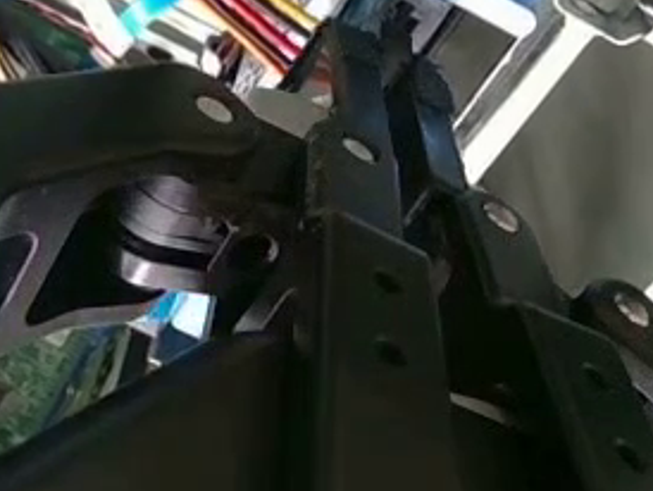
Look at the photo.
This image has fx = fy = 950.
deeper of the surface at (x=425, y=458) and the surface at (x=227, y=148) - The surface at (x=227, y=148).
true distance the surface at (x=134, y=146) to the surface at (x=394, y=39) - 3.0 inches.
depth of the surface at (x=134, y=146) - 3.8 inches.
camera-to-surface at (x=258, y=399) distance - 3.2 inches.
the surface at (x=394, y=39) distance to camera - 6.3 inches.
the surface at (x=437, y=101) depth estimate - 5.7 inches.
